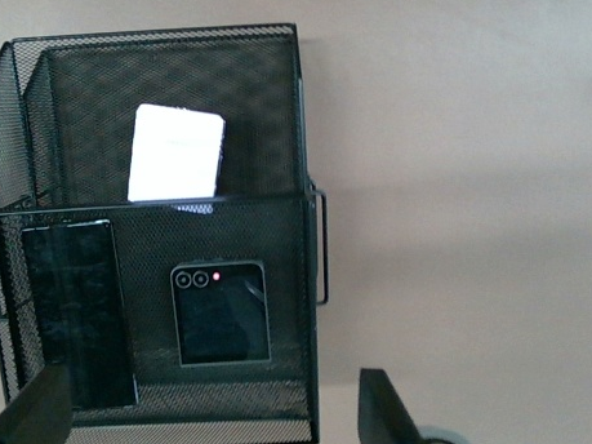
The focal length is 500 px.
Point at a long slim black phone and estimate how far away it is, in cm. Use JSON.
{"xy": [78, 310], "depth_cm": 39.0}
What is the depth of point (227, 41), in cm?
48.3
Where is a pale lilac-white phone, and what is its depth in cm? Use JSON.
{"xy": [174, 152], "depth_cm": 43.3}
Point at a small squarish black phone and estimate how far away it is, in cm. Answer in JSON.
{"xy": [219, 312], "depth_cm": 38.7}
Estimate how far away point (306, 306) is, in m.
0.395
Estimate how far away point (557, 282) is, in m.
0.520
